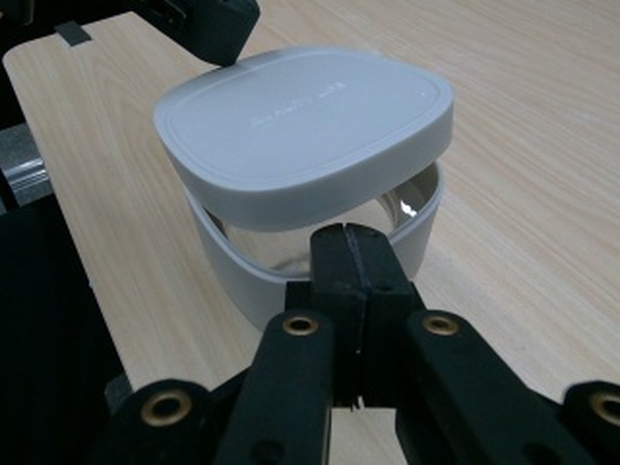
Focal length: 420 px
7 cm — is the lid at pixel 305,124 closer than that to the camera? no
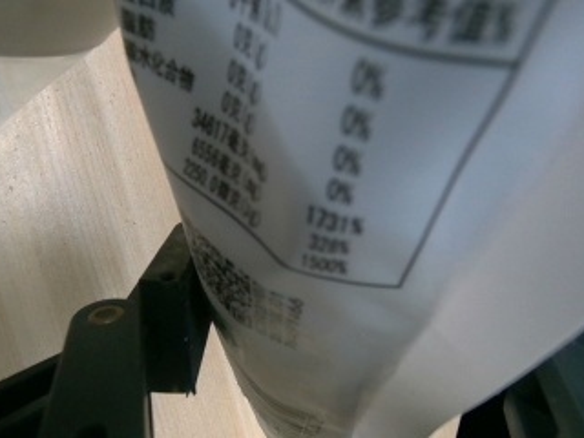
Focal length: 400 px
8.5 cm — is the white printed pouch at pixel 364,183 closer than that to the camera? yes
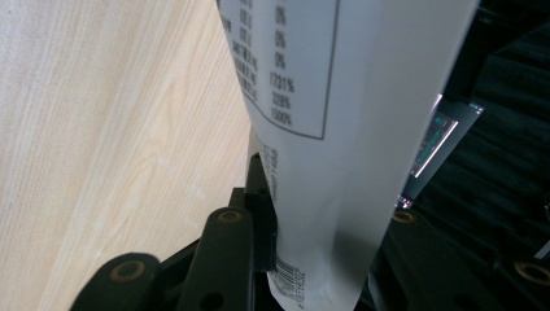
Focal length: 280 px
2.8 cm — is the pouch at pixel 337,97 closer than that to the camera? no
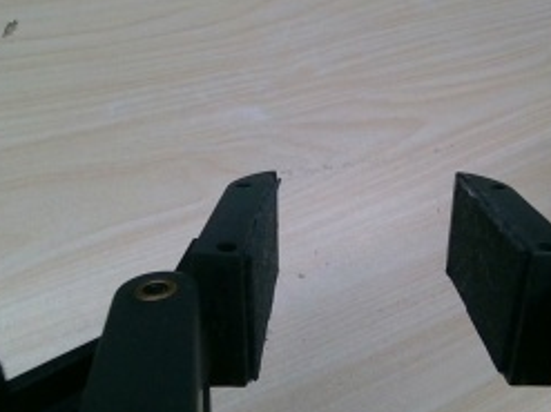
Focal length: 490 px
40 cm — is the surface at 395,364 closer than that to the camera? yes
